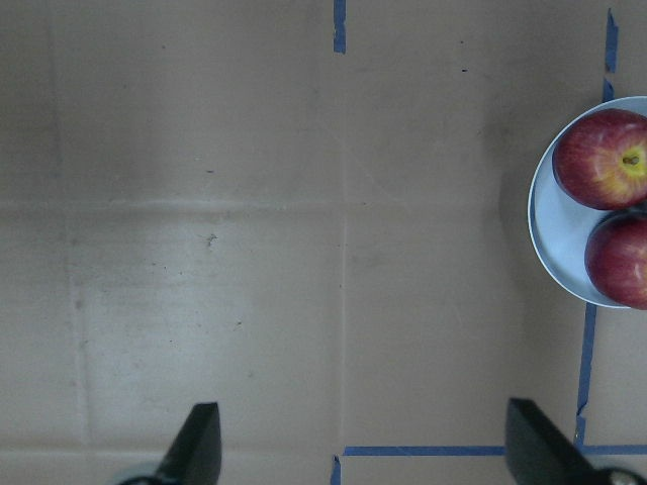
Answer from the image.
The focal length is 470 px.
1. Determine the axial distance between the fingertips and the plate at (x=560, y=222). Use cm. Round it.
Around 26 centimetres to go.
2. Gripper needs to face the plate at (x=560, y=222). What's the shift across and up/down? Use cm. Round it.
19 centimetres right and 5 centimetres up, roughly.
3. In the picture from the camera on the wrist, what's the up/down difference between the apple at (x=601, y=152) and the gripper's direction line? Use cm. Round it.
Nudge it 11 centimetres up.
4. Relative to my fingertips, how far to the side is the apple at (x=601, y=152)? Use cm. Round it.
About 19 centimetres right.
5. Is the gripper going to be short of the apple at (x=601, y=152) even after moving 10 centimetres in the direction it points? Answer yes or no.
yes
